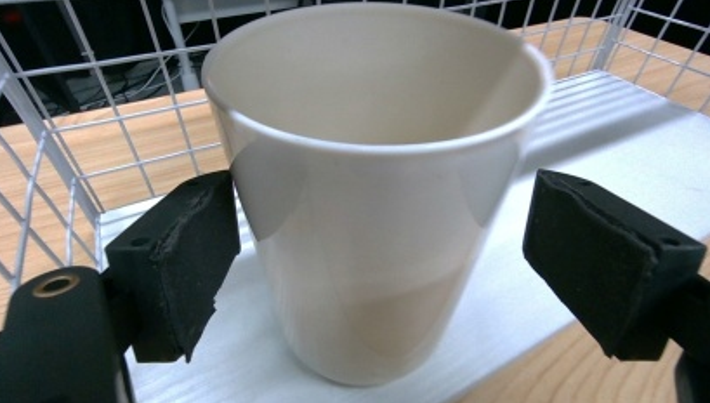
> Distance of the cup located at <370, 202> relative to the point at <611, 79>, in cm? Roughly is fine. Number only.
34
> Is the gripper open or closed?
Open
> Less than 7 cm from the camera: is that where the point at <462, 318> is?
no
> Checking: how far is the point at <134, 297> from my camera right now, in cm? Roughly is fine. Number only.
7
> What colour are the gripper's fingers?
Black
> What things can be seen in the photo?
A cup, black gripper fingers, a wire basket, a wooden surface and some cables
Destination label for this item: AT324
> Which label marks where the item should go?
The item should go to the place labelled AT324.
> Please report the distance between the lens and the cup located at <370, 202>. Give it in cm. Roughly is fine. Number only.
6
